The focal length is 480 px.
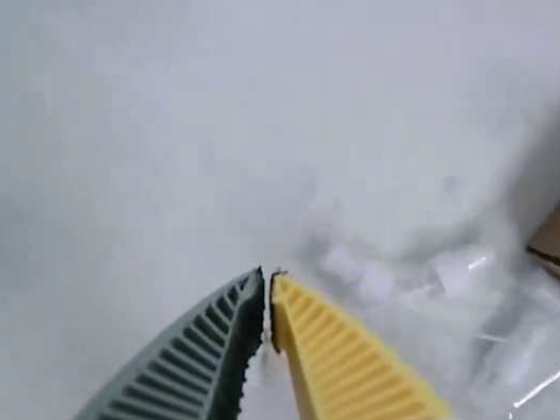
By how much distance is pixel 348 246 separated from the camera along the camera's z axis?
0.883 feet

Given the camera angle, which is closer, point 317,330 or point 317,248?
point 317,330

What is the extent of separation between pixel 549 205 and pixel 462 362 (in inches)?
4.05

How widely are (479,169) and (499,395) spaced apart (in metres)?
0.14

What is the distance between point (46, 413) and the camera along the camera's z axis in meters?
0.28

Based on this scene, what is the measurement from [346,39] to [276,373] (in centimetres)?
19.2

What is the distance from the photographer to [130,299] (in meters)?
0.27

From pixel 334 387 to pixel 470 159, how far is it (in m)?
0.20

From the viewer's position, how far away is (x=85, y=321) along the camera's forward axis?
275 mm

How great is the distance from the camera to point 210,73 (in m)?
0.26

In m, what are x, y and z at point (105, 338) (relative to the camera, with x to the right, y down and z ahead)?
(-0.098, 0.073, 0.276)

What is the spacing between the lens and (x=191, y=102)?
262 mm

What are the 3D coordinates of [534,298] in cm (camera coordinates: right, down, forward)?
(14.7, 5.1, 27.1)

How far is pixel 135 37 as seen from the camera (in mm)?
259

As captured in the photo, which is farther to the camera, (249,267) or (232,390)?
(249,267)

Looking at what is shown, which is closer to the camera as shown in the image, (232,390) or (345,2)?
(232,390)

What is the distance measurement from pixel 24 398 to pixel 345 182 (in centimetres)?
22.0

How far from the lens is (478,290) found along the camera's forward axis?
0.889 ft

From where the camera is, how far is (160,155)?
0.27m

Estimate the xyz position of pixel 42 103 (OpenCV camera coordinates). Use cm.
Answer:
(-12.7, -5.7, 26.3)

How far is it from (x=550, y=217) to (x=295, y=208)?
144 mm
